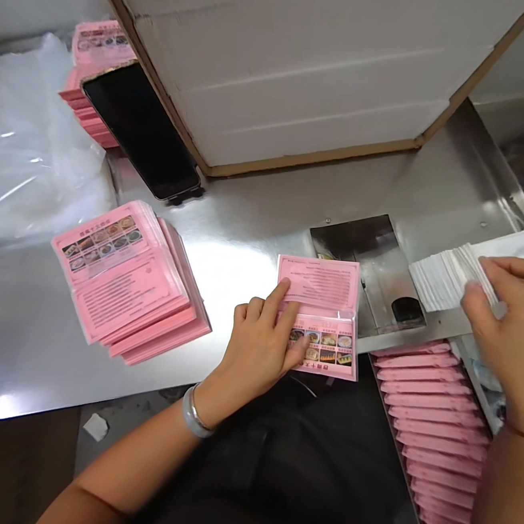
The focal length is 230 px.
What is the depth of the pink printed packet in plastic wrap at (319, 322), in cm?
32.5
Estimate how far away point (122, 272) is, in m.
0.305
